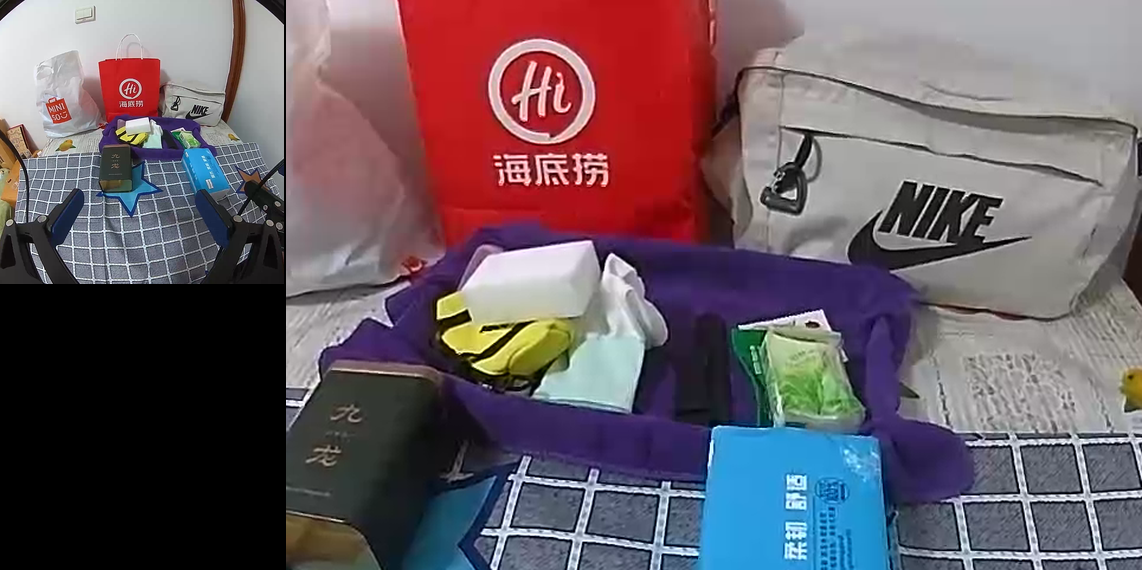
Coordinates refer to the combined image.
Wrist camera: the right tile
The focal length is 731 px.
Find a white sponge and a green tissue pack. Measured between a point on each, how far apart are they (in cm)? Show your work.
White sponge: pixel (527, 279), depth ≈ 45.7 cm
Green tissue pack: pixel (806, 376), depth ≈ 43.1 cm
Offset across the image ≈ 18.4 cm
Depth offset = 45.7 − 43.1 = 2.6 cm
Straight-line distance = √(offset across the image² + depth offset²) = √(18.4² + 2.6²) = 18.6 cm
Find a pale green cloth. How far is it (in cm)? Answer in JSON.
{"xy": [602, 364], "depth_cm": 46.7}
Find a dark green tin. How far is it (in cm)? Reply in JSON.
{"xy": [348, 478], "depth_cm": 34.2}
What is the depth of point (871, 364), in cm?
46.4
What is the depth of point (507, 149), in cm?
54.5
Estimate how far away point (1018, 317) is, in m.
0.56
